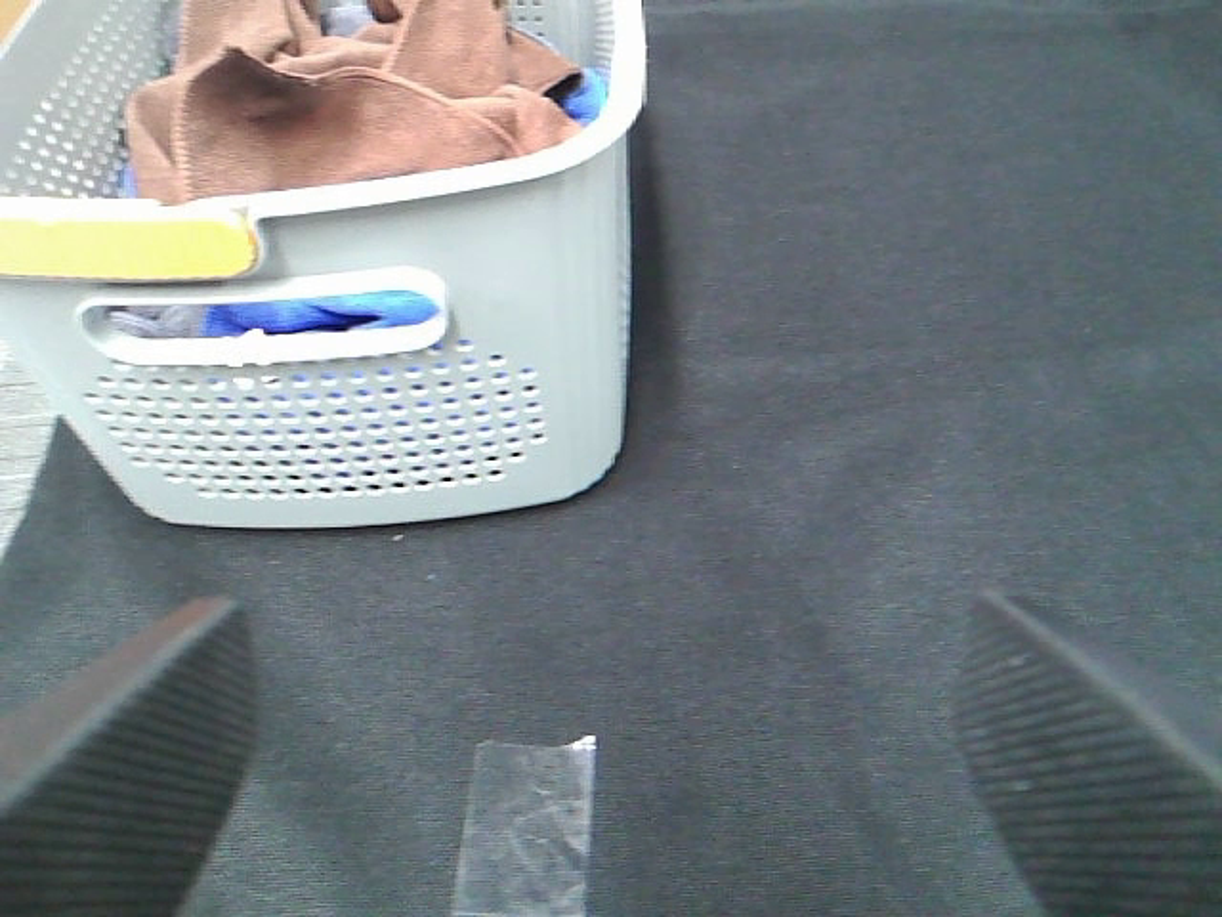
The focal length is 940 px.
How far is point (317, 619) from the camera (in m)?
0.405
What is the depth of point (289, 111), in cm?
44.3
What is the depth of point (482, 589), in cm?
41.1
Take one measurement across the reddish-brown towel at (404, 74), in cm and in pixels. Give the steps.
Physical size ≈ 23.6 cm
Edges: (126, 108), (562, 56)
Size in pixels = √((562 - 126)² + (108 - 56)²) = 439 px
